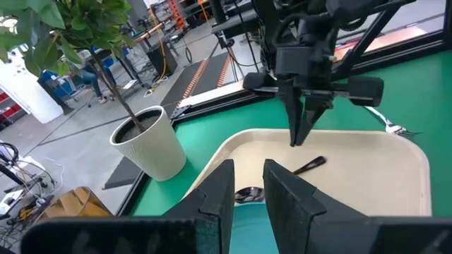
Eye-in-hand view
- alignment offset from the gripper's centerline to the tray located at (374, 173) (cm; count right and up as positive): (21.0, -12.4)
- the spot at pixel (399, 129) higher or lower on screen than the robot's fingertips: higher
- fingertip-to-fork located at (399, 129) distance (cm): 38.6
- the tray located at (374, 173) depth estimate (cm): 34.2
